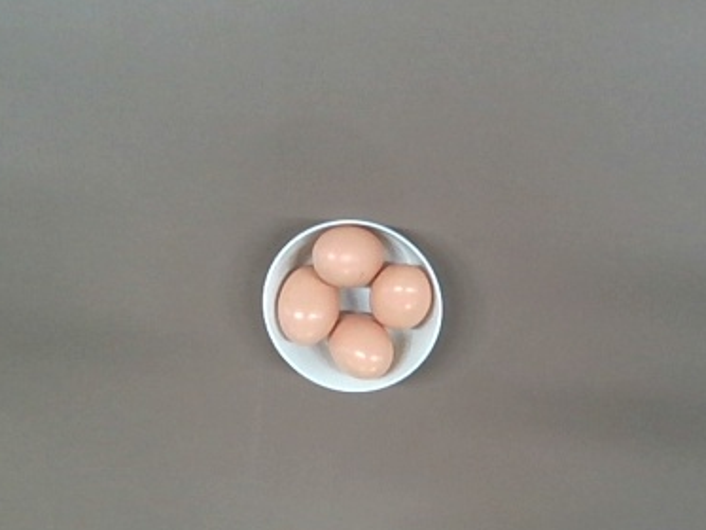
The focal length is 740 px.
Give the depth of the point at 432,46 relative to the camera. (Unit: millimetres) around 481 mm
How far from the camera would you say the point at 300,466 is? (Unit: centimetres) around 57.1 cm
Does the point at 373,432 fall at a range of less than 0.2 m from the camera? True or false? false
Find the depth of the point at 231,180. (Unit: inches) around 20.5 in
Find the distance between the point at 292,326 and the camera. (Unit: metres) around 0.485 m
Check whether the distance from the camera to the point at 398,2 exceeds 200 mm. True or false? true
